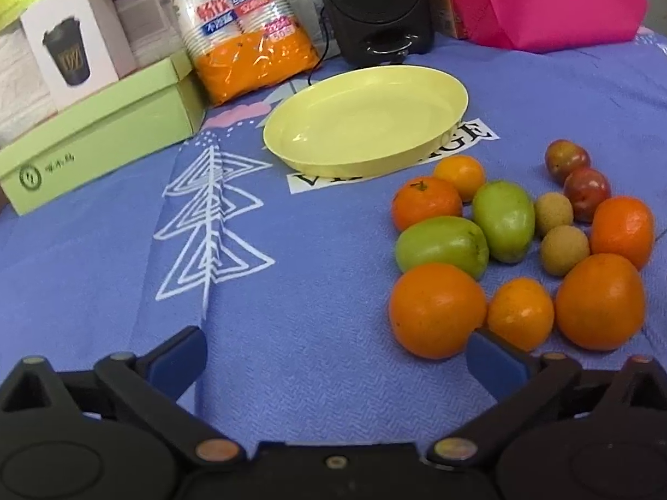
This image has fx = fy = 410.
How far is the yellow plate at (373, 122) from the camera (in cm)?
35.0
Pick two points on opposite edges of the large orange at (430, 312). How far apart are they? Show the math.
True span ~ 4.1 cm
Opposite edges: (404, 346), (464, 272)
Apparent span = sqrt((464 - 404)**2 + (346 - 272)**2) = 95 px
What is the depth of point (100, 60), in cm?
39.2
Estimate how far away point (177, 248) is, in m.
0.277
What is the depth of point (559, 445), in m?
0.054
